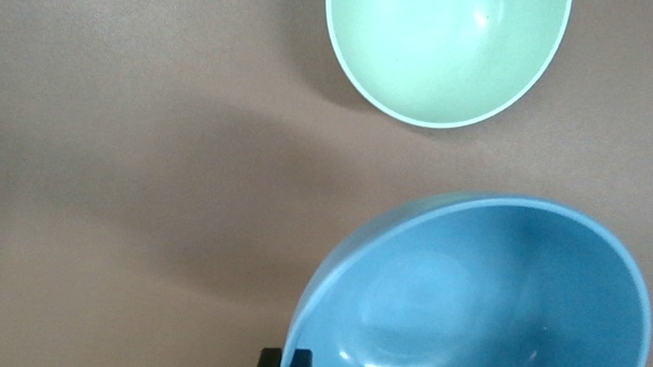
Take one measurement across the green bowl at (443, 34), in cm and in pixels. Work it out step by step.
Real size ≈ 12.8 cm
Edge pixels: (331, 38), (560, 38)
Apparent size = 560 − 331 = 229 px
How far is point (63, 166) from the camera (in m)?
0.306
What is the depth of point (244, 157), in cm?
30.9
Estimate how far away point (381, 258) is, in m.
0.188
